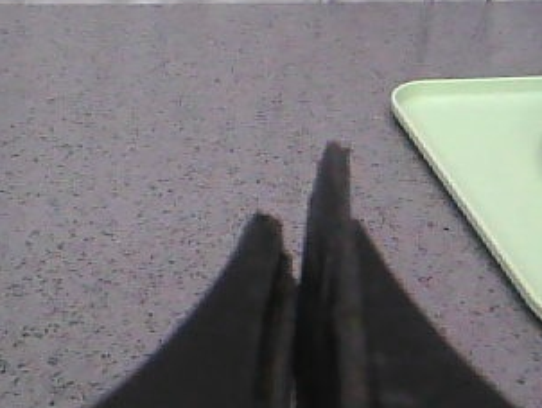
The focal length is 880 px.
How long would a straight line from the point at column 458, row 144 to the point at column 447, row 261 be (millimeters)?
125 mm
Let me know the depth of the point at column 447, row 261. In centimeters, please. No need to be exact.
That's 45 cm.
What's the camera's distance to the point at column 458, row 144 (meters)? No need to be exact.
Maybe 0.55 m.
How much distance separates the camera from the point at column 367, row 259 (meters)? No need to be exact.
It's 0.11 m away.
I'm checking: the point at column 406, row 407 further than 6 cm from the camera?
Yes.
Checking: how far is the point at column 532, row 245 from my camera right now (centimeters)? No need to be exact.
The camera is 46 cm from the point at column 532, row 245.
